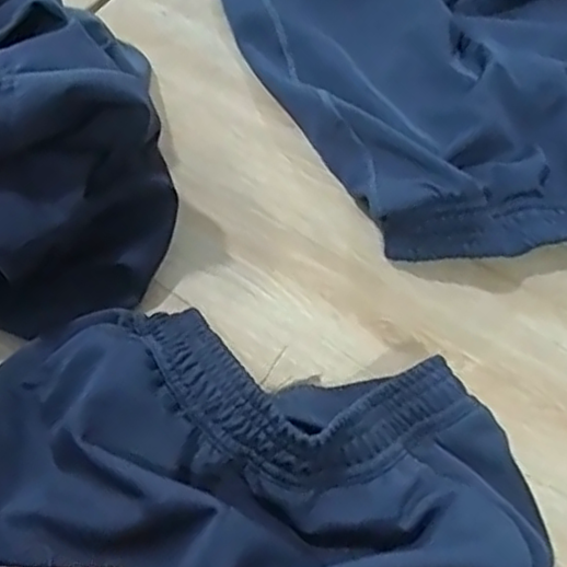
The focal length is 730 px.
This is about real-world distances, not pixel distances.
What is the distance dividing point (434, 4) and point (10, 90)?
1.087 feet

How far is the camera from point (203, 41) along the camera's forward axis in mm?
549

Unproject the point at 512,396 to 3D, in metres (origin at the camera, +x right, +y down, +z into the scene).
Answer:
(0.132, 0.065, 0.430)

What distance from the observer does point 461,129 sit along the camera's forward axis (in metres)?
0.482

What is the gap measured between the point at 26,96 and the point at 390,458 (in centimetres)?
25.5

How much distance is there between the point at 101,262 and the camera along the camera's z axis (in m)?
0.414

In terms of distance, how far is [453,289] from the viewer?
18.20 inches

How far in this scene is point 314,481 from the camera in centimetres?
36.0

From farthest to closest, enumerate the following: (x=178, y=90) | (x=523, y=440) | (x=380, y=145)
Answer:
(x=178, y=90) → (x=380, y=145) → (x=523, y=440)

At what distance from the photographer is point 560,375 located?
440 millimetres

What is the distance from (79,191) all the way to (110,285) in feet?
0.200

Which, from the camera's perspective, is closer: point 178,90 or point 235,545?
point 235,545

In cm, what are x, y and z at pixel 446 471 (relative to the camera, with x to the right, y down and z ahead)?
(8.2, 9.5, 37.8)

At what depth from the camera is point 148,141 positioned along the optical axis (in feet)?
1.311

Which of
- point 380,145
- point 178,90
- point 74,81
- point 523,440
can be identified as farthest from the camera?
point 178,90

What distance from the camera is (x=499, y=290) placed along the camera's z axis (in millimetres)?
465

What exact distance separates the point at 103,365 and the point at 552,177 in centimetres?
32.4

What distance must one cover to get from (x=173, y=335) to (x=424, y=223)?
16.4 cm

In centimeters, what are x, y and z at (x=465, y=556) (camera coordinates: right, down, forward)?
(7.7, 11.6, 31.8)

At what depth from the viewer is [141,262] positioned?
1.381ft

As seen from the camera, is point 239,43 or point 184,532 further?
point 239,43

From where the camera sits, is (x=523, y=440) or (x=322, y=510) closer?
(x=322, y=510)

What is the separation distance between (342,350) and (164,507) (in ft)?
0.490
